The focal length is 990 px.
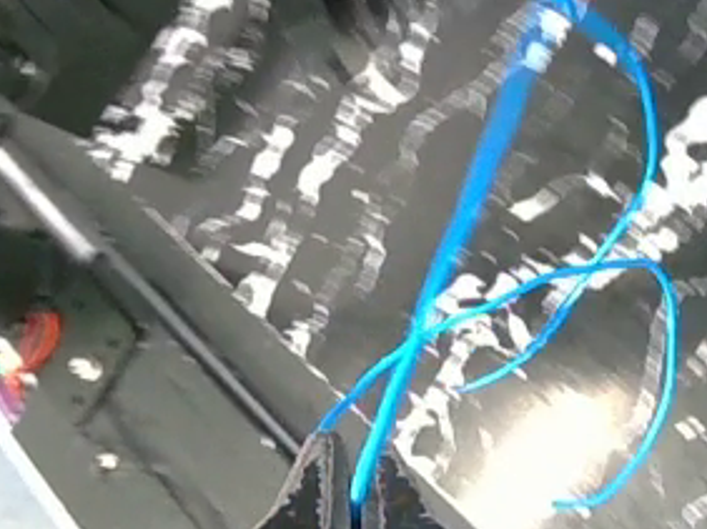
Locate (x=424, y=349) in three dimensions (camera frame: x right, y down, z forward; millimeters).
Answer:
(33, 39, 447)

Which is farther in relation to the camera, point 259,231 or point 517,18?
point 259,231

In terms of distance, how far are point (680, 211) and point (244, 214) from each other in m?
0.229

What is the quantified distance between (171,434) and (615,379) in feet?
0.790

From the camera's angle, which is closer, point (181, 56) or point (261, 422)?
point (261, 422)

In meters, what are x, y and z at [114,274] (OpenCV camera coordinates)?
(-0.138, 0.006, 0.571)

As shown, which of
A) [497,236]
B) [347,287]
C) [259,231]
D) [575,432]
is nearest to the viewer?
[575,432]

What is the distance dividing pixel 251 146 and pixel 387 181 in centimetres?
9.1

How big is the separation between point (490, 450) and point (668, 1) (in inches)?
8.07

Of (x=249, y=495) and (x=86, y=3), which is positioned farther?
(x=249, y=495)

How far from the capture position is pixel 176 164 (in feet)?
1.837

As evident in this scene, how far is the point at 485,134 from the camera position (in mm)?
454

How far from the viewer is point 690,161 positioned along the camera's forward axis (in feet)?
1.311

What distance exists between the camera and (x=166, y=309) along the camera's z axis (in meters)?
0.545

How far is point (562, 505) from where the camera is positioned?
39.9 cm

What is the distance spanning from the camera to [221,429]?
50.3 centimetres

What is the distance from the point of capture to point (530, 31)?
45.2 cm

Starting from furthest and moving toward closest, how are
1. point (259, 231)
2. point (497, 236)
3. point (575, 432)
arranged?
point (259, 231) > point (497, 236) > point (575, 432)

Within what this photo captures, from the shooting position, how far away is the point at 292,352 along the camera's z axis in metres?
0.492

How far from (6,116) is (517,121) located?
0.371 m

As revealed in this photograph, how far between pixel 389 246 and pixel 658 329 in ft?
0.444

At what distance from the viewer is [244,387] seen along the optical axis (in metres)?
0.506

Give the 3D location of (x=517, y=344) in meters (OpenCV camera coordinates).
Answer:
(0.071, 0.035, 0.425)
